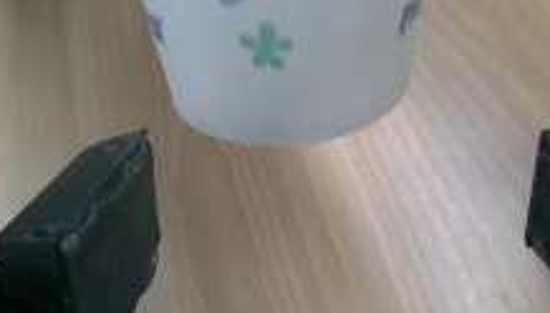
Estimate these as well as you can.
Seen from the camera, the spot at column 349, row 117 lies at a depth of 10.4 cm.
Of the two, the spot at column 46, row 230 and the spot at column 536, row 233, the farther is the spot at column 536, row 233.
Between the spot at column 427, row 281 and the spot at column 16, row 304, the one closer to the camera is the spot at column 16, row 304.
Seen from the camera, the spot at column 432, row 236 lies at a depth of 18.5 cm.
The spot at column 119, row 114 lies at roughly 23.3 cm from the camera.
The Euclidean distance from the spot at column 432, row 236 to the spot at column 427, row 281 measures 1.6 cm.
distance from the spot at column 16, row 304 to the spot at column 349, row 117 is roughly 6.3 cm
